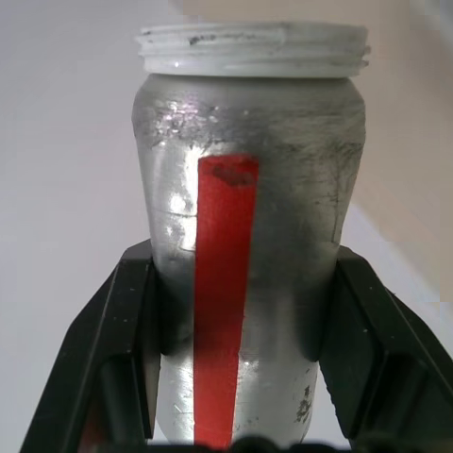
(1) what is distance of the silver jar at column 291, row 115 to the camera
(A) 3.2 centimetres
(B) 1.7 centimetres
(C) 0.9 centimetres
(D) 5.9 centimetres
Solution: (D)
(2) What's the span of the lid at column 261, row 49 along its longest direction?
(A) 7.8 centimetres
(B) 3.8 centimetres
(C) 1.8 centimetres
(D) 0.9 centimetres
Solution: (B)
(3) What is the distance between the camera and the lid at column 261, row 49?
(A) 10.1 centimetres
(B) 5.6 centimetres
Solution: (B)
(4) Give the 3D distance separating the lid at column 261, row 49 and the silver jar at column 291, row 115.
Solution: 1.1 centimetres.
